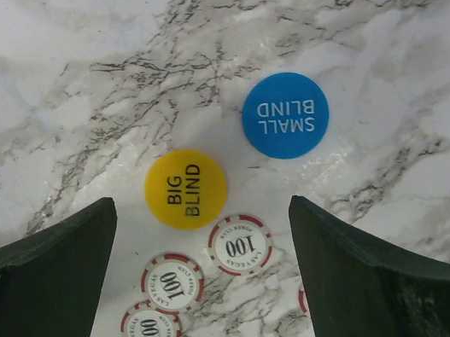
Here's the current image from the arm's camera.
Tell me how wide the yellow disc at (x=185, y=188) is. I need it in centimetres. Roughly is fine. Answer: 5 cm.
